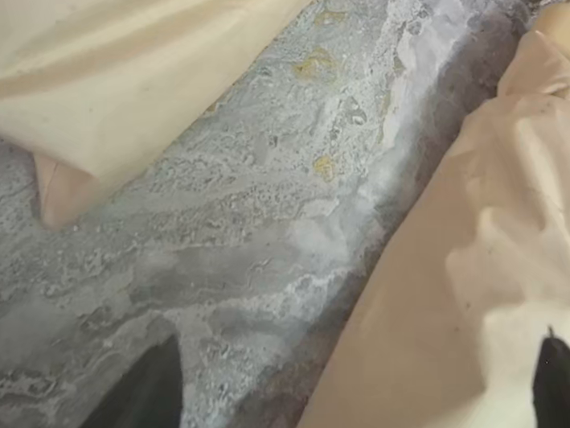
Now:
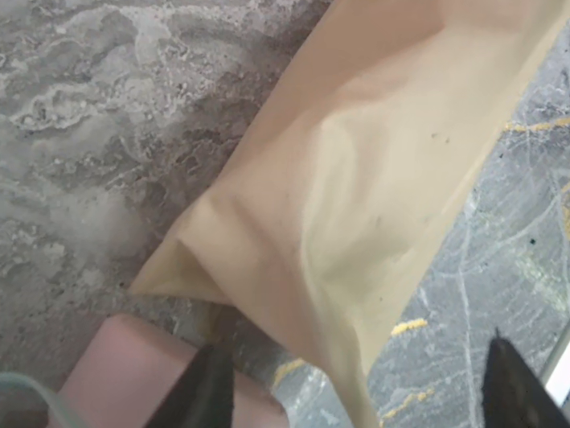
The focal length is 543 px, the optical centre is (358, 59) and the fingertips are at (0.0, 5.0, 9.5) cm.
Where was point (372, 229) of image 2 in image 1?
out of view
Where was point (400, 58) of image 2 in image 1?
[445, 425]
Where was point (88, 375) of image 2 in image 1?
out of view
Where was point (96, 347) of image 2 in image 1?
out of view
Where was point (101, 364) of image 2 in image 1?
out of view
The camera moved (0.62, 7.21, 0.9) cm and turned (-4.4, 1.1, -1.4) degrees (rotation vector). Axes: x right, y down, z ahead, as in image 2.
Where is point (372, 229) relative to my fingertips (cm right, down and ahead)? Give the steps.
Match in image 1: out of view, so can't triangulate
Estimated depth ~ 12.4 cm
Right of the camera ~ 0.3 cm
Down from the camera ~ 3.6 cm
From the fingertips = (right, down, depth) - fingertips = (0.3, 3.6, 12.4) - (0.0, 5.0, 9.5) = (0.3, -1.4, 2.9) cm
If I closed now, would that point be between the fingertips? no
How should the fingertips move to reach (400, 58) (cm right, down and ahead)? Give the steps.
Match in image 1: (445, 425)
Lens distortion: small
With the camera's turn undone = (445, 425) rotated by (4.4, -1.1, 1.4) degrees = (423, 368)
Parallax in y = 368 - 58 = 310 px
Pixels from centre = 368 - 59 = 309 px
Depth = (focal length * move down - pixels from centre * move ahead) / parallax = (543 * 7.21 - 309 * 0.9) / 310 = (3915.03 - 278.1) / 310 = 3636.93 / 310 = 11.7 cm
Right of the camera = (x - centre x) * depth / focal length = (400 - 358) * 11.7 / 543 = 0.9 cm
Down from the camera = (y - centre y) * depth / focal length = (58 - 59) * 11.7 / 543 = 0.0 cm
From the fingertips = (right, down, depth) - fingertips = (0.9, 0.0, 11.7) - (0.0, 5.0, 9.5) = (0.9, -5.0, 2.2) cm
If I closed now, would that point be between the fingertips? no
